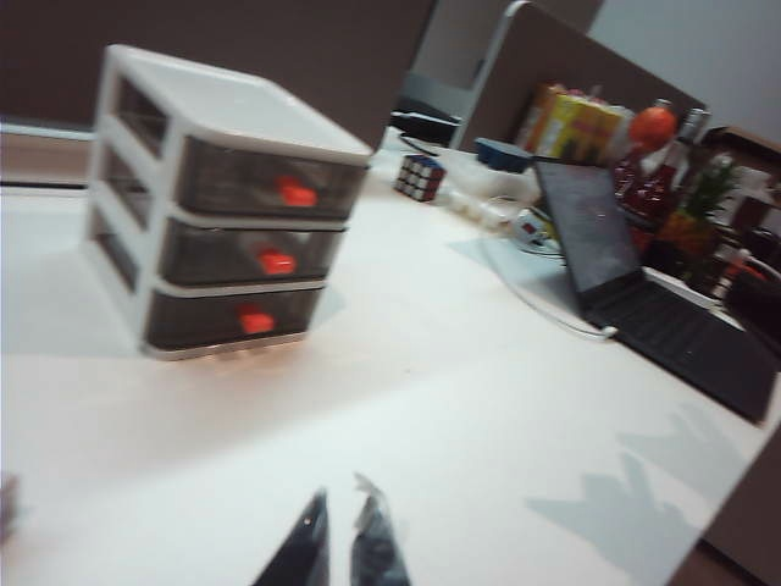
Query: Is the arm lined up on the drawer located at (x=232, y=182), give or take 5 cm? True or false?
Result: False
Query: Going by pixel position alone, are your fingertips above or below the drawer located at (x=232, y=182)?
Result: Below
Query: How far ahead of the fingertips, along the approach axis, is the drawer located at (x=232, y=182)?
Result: 26.0 cm
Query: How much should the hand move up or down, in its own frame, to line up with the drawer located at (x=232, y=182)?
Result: Down 2.4 cm
